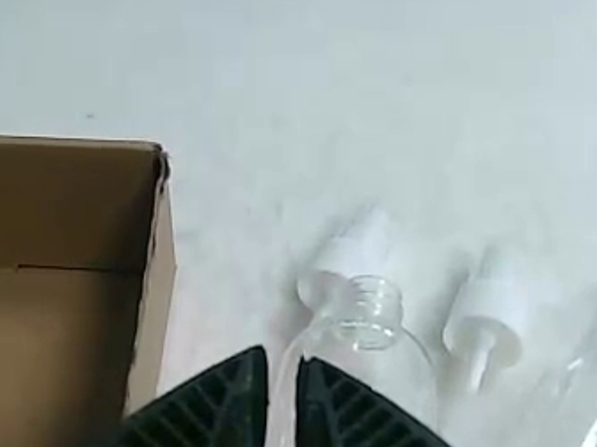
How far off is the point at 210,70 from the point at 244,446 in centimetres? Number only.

27.8

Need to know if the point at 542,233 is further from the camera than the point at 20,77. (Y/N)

N

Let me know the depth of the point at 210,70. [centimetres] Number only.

38.1

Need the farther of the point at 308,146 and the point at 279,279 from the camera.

point at 308,146

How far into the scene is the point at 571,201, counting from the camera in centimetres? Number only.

32.5

